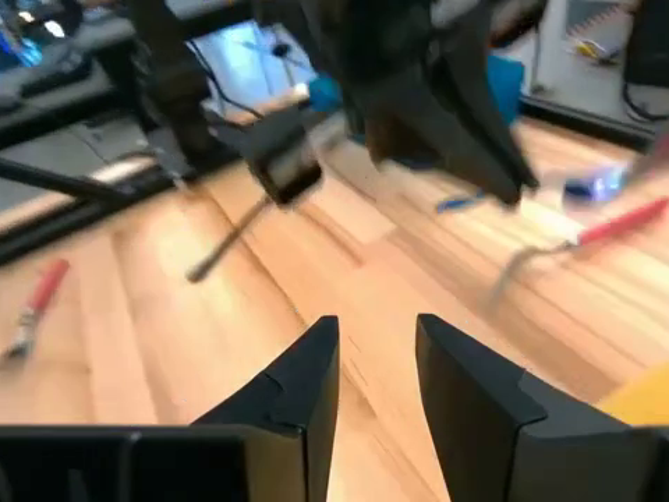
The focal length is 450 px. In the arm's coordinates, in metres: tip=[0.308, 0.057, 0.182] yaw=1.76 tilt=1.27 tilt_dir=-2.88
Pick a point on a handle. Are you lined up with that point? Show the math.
Handle: at (641, 215)
Where the gripper would land if lowered straight down: below the image
Error right in the image ≈ 0.209 m
Error up in the image ≈ 0.247 m
Image right, in the arm's axes = (cos(yaw), sin(yaw)) = (cos(1.76), sin(1.76)) = (-0.188, 0.982)
Image up, in the arm's axes = (-sin(yaw), cos(yaw)) = (-0.982, -0.188)
Move = error right × image right + error up × image up = 0.209 × (-0.188, 0.982) + 0.247 × (-0.982, -0.188) = (-0.282, 0.159) m
New position = tip + move = (0.308, 0.057) + (-0.282, 0.159) = (0.026, 0.216) m
Length of the move = √((-0.282)² + 0.159²) = 0.324 m
Lined up (within 0.02 m)? 0.324 ≥ 0.02, so no
